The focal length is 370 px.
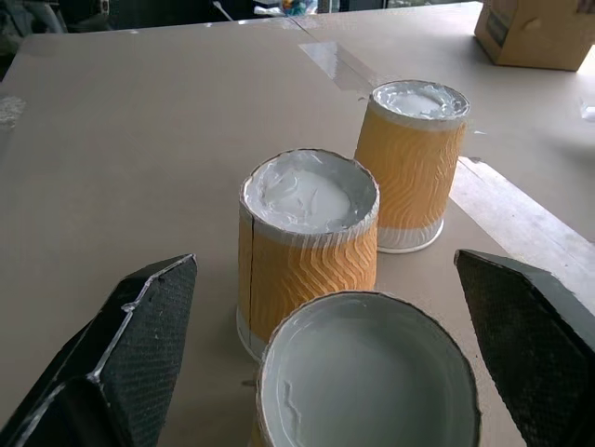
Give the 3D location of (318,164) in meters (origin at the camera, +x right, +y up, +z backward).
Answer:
(0.010, 0.026, -0.154)

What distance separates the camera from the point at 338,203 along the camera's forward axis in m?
0.140

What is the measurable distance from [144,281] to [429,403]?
0.229 ft

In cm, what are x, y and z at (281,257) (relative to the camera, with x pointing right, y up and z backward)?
(-0.4, -1.1, -13.2)

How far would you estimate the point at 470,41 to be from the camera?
1.709 ft

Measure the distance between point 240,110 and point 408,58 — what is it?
253 millimetres

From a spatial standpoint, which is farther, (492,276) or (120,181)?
(120,181)

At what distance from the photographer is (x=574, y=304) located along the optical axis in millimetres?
65

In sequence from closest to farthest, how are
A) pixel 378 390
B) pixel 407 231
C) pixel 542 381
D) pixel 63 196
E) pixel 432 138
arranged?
pixel 542 381, pixel 378 390, pixel 432 138, pixel 407 231, pixel 63 196

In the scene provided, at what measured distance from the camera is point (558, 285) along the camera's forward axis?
0.070 meters

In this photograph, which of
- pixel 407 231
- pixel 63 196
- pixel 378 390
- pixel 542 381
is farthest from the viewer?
pixel 63 196

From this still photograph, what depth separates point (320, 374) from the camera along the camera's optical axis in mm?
93

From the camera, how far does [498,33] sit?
457 millimetres

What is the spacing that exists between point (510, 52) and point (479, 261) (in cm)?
46.5

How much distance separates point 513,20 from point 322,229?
45.1 cm

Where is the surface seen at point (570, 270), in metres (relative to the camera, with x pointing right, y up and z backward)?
(0.166, -0.026, -0.219)

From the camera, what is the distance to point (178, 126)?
0.334 m

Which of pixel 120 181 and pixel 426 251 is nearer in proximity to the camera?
pixel 426 251

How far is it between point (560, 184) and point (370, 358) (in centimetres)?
26.7

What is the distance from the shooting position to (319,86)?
0.401m

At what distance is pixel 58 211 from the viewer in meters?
0.249

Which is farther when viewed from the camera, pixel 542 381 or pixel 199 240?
pixel 199 240

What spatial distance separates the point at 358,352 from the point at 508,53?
19.09 inches
